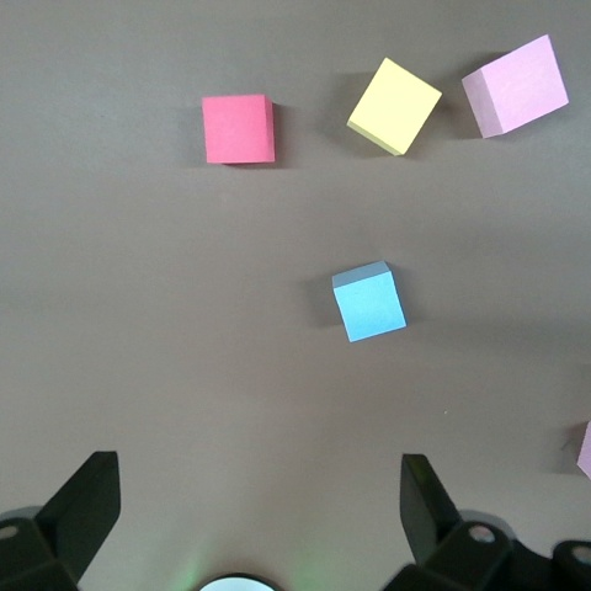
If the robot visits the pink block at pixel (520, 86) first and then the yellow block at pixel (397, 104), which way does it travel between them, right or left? left
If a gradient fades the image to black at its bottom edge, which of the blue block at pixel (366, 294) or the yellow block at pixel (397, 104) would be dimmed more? the blue block
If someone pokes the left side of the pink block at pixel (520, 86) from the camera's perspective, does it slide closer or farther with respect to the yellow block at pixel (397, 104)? farther
